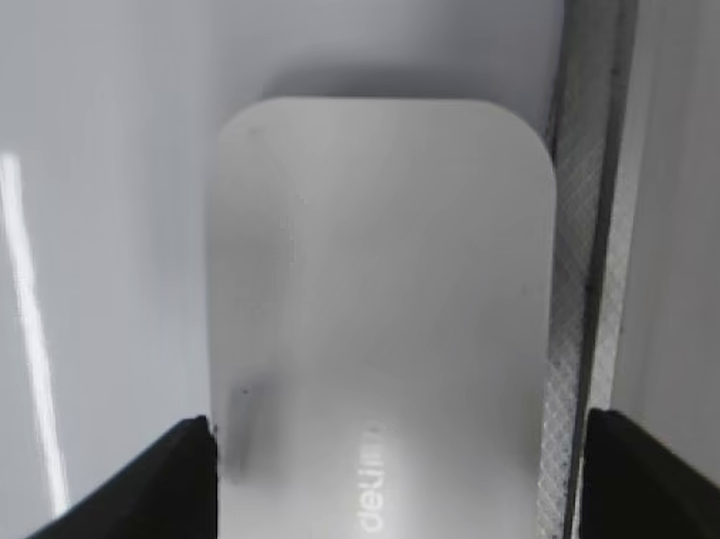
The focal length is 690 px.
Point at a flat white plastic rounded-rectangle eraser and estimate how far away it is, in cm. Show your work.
Position in the image: (378, 356)
Endpoints: (210, 388), (541, 388)
Apparent size = 541 − 210 = 331 px
Actual size ≈ 6.0 cm
Depth = focal length × actual size / apparent size = 690 × 6.0 / 331 = 12.5 cm
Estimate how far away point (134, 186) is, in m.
0.159
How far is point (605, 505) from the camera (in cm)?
10.6
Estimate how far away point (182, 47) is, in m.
0.150
